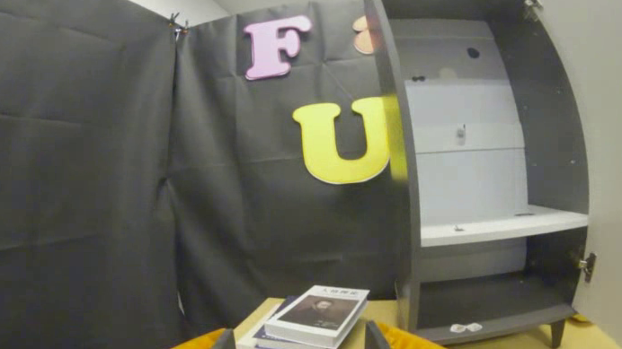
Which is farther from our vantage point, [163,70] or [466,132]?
[163,70]

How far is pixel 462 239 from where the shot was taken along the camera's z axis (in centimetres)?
16.1

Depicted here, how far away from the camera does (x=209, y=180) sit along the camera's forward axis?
0.39 metres

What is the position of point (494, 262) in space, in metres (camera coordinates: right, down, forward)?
(0.191, 0.099, 0.240)

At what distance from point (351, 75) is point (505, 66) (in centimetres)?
20.9

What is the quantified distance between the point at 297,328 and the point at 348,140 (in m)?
0.26

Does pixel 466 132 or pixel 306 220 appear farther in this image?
pixel 306 220

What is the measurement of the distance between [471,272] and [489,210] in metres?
0.07

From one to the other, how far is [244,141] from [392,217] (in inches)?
9.09

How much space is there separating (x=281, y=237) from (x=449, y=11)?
38.1cm

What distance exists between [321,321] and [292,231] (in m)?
0.17

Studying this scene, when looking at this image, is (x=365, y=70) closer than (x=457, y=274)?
No

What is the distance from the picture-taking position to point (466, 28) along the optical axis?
25.8cm

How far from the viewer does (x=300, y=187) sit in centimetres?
37.0

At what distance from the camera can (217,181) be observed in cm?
39.0

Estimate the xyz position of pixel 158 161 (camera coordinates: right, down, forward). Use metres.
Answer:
(-0.232, -0.025, 0.397)

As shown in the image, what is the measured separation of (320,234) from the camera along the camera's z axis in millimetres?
359

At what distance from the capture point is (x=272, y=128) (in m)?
0.39

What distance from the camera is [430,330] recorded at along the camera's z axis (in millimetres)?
161

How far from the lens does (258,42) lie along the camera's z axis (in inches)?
16.50

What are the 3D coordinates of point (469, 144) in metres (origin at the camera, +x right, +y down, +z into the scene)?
(0.156, -0.035, 0.252)
